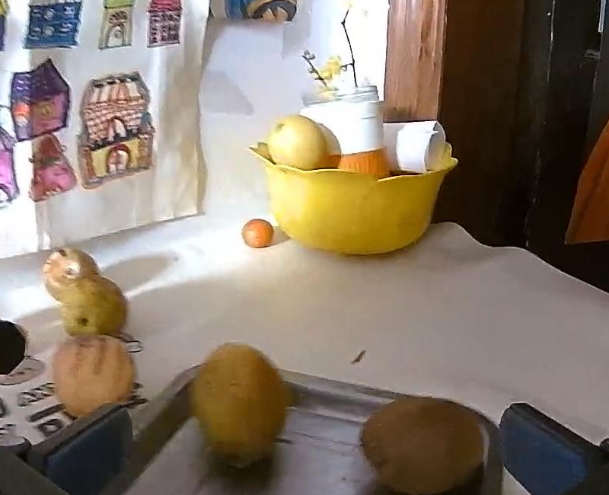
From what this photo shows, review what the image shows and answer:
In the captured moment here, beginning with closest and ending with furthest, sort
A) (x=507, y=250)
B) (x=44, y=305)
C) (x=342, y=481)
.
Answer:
(x=342, y=481)
(x=44, y=305)
(x=507, y=250)

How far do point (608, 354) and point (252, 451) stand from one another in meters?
0.30

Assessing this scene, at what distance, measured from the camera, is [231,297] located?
498mm

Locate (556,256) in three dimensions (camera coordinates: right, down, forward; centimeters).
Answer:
(42.5, 1.2, 90.0)

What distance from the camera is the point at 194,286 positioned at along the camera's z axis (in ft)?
1.69

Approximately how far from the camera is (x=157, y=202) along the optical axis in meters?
0.58

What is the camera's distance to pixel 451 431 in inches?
10.49

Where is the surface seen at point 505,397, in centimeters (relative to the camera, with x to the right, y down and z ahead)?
(13.9, 10.3, 36.7)

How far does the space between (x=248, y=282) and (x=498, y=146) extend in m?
0.44

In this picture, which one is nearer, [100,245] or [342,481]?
[342,481]

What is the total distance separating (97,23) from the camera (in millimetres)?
472

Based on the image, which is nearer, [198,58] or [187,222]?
[198,58]

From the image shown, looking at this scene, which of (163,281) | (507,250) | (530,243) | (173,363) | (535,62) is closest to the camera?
(173,363)

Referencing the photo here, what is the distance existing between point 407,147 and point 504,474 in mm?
380

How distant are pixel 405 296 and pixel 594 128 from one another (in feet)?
1.81

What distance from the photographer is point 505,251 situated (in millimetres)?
604

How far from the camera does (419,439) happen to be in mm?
265

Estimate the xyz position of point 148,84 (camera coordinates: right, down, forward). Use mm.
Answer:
(-153, -161, 529)

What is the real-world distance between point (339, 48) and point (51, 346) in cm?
45.7

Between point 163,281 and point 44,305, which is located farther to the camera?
point 163,281

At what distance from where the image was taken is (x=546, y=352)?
0.42 meters

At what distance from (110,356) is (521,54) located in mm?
688

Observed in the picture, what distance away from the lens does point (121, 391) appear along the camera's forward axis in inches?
12.66
